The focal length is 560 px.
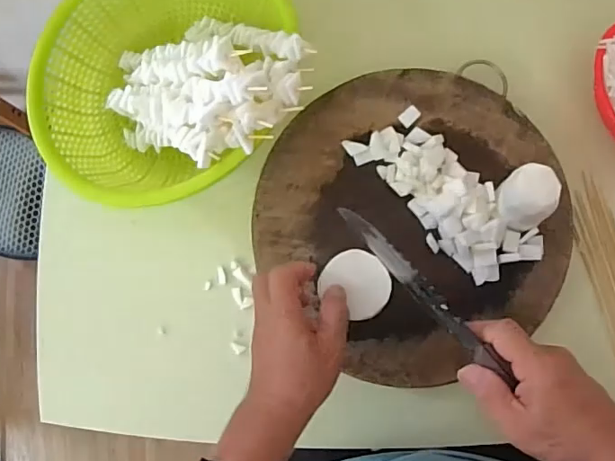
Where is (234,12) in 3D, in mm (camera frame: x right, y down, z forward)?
(-93, -258, 626)

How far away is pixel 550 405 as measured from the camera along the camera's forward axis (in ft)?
1.049

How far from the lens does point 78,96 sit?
61.7 cm

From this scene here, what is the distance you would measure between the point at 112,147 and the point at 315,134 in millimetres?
243

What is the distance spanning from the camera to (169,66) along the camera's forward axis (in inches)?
21.12

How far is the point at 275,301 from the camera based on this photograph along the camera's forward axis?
43.2 cm

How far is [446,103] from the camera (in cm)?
56.9

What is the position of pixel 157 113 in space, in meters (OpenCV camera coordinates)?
(-0.154, -0.115, 0.536)

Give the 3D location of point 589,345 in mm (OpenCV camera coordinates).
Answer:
(317, 135, 564)

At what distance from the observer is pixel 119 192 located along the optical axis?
546 mm

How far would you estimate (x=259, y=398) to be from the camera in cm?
41.3

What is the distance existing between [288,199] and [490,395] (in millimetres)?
301

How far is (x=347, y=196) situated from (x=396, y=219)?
0.055 metres

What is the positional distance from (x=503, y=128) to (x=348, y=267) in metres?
0.245

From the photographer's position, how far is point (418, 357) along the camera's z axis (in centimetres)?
54.0

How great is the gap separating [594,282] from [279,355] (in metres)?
0.376

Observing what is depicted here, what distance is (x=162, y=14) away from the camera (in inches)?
25.12
